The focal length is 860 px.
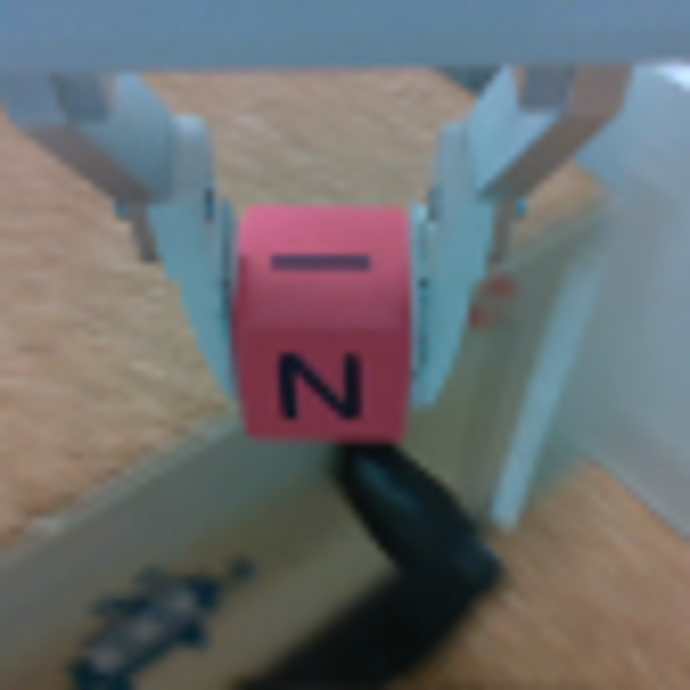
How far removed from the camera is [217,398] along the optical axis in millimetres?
278
